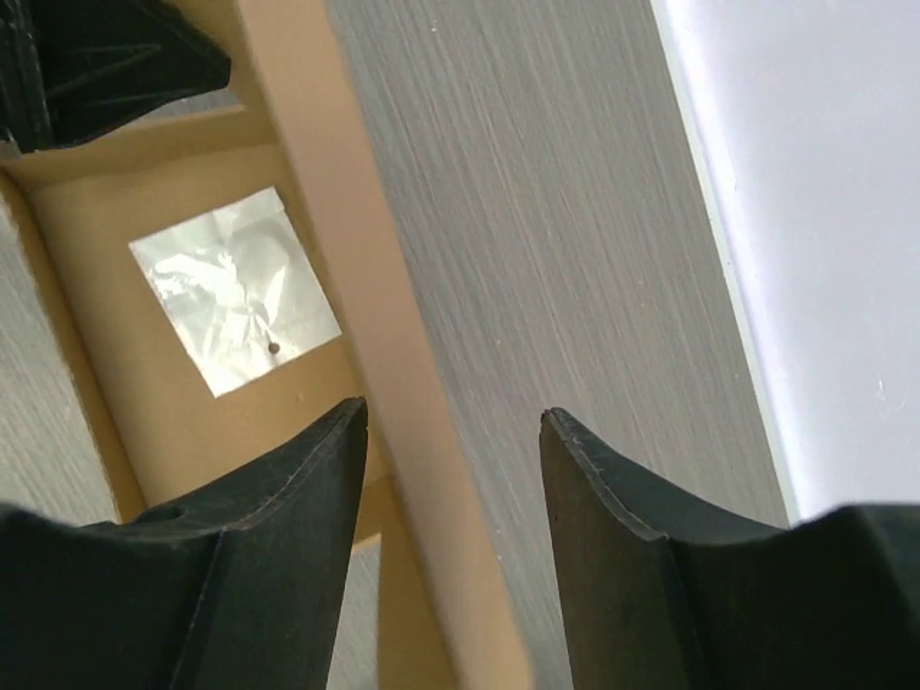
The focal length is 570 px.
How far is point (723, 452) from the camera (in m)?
0.569
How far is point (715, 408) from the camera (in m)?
0.561
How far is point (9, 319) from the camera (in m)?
0.313
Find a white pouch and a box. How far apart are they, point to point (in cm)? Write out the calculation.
White pouch: at (232, 276), depth ~ 36.2 cm
Box: at (167, 437), depth ~ 34.9 cm
Gap in the image plane ~ 10.8 cm
Depth gap = 36.2 - 34.9 = 1.3 cm
Distance = sqrt(gap in the image plane**2 + depth gap**2) = sqrt(10.8**2 + 1.3**2) = 10.9 cm
